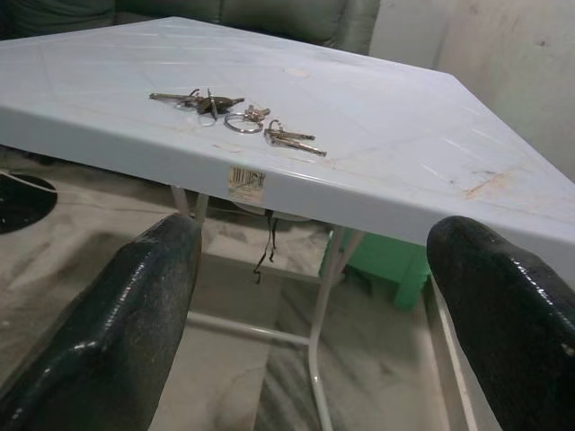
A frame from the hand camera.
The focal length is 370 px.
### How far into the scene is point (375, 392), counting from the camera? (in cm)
96.2 centimeters, roughly.

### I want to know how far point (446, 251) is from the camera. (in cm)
That's 9.4 centimeters.

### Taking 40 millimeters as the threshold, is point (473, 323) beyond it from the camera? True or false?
true

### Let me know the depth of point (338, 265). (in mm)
The camera is 891 millimeters from point (338, 265).

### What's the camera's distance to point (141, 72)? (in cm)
Roughly 48.7 centimeters.

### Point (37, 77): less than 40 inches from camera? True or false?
true

